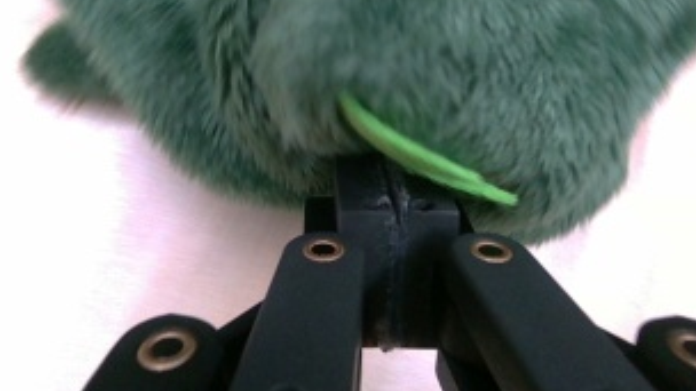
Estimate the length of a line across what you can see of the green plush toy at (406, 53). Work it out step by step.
Actual span ≈ 15.4 cm
Edges: (28, 53), (690, 53)
Span in pixels = 690 - 28 = 662 px
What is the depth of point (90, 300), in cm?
11.6
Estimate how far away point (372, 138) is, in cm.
8.5
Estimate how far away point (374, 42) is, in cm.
10.0
